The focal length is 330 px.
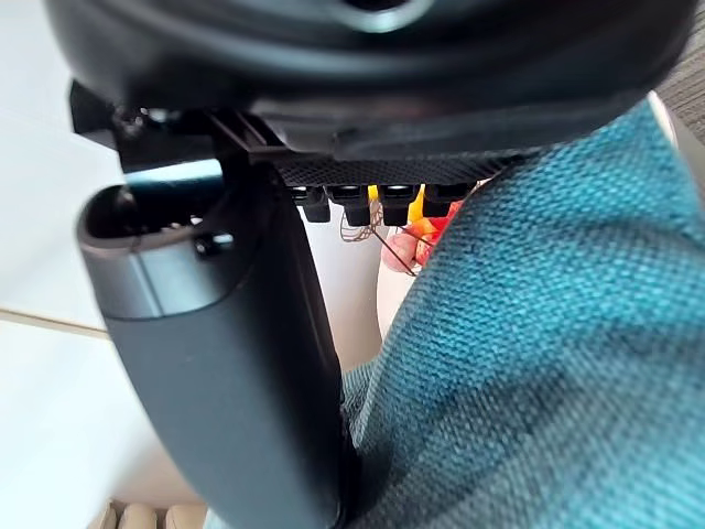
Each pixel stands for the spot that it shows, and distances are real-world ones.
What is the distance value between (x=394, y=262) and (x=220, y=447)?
21.58 inches

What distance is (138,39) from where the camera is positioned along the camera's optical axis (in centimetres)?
4.0

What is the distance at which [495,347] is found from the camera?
0.211 ft

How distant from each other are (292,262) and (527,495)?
0.176 feet

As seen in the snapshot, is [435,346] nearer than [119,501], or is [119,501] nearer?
[435,346]

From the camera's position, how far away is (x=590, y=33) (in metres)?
0.041

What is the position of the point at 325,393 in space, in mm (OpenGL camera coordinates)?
(-8, -28, -75)

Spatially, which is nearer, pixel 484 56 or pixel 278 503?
pixel 484 56

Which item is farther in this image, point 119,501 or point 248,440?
point 119,501

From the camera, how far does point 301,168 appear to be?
0.253 ft

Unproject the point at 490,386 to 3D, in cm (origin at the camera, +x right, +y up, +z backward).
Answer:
(2.5, -2.2, -6.2)

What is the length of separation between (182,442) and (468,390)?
0.056 metres

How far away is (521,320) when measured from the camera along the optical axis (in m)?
0.063

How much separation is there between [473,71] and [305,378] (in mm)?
60

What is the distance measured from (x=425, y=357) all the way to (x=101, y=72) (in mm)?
73

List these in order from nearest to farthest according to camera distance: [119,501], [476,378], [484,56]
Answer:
[484,56]
[476,378]
[119,501]

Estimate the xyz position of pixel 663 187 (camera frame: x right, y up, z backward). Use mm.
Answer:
(56, 15, -61)

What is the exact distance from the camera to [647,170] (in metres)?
0.062

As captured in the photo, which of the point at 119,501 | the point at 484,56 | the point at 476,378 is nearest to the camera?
the point at 484,56

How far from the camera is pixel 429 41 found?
0.140ft

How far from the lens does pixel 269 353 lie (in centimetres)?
5.9

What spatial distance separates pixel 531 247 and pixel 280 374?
0.177 ft

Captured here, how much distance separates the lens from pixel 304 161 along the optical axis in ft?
0.245
